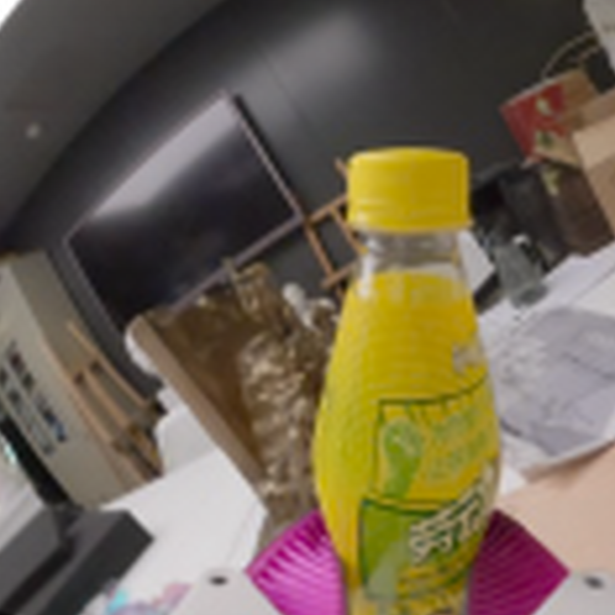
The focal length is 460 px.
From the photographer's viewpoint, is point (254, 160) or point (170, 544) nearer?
point (170, 544)

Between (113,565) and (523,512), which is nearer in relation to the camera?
(523,512)

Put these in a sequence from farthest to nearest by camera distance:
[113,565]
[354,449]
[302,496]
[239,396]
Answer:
1. [113,565]
2. [239,396]
3. [302,496]
4. [354,449]

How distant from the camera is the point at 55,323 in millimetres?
2863

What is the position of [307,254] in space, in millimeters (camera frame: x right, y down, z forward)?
(-6, -296, 2588)

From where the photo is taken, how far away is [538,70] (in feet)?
6.671

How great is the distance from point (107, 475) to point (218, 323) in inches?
111.09

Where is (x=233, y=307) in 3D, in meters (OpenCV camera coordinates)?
(-0.145, -0.001, 0.889)

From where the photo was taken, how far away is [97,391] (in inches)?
108.48

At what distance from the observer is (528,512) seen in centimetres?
39.4

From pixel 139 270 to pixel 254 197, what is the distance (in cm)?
90.1

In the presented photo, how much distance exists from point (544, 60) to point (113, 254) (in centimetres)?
281.5

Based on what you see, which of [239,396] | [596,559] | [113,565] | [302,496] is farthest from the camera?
[113,565]

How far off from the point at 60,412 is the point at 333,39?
299.9 cm

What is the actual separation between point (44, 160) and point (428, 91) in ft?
8.524

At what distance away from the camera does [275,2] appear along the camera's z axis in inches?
88.89

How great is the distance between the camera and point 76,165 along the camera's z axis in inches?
110.95

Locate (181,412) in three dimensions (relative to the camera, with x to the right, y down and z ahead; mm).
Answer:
(-565, 442, 1924)

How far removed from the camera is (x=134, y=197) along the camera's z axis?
265.9 centimetres

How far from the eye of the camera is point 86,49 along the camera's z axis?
6.409 feet

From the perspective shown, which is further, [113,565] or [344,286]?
[344,286]

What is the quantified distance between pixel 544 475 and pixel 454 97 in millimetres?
2258

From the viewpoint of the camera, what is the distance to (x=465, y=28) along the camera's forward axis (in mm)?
2078
